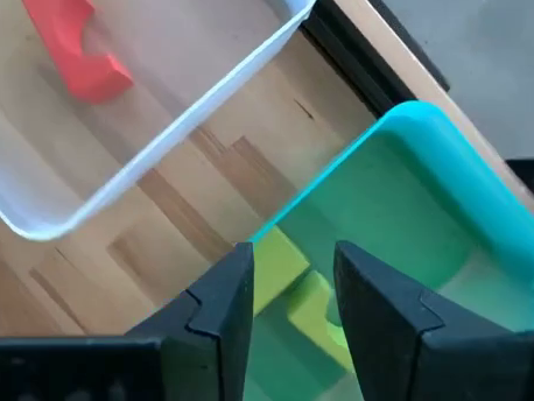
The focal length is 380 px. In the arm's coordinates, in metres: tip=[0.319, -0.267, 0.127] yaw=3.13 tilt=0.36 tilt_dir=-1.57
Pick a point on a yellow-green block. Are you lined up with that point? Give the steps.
Yellow-green block: pixel (281, 262)
Spot straight below the gripper: (279, 226)
Offset right in the image ~ 0.001 m
Offset up in the image ~ -0.021 m
Image right, in the arm's axes = (cos(yaw), sin(yaw)) = (cos(3.13), sin(3.13)) = (-1.000, 0.012)
Image up, in the arm's axes = (-sin(yaw), cos(yaw)) = (-0.012, -1.000)
Move = offset right * image right + offset up * image up = 0.001 * (-1.000, 0.012) + (-0.021) * (-0.012, -1.000) = (-0.001, 0.021) m
Goal = tip + move = (0.319, -0.267) + (-0.001, 0.021) = (0.318, -0.246) m
Length of the move = sqrt((-0.001)**2 + 0.021**2) = 0.021 m
Lined up (within 0.02 m)? 0.021 >= 0.02, so no
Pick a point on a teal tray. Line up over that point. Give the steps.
Teal tray: pixel (408, 197)
Spot straight below the gripper: (279, 226)
Offset right in the image ~ 0.084 m
Offset up in the image ~ 0.016 m
Image right, in the arm's axes = (cos(yaw), sin(yaw)) = (cos(3.13), sin(3.13)) = (-1.000, 0.012)
Image up, in the arm's axes = (-sin(yaw), cos(yaw)) = (-0.012, -1.000)
Move = offset right * image right + offset up * image up = 0.084 * (-1.000, 0.012) + 0.016 * (-0.012, -1.000) = (-0.084, -0.015) m
Goal = tip + move = (0.319, -0.267) + (-0.084, -0.015) = (0.235, -0.282) m
Length of the move = sqrt((-0.084)**2 + (-0.015)**2) = 0.085 m
Lined up already (within 0.02 m)? 0.085 >= 0.02, so no
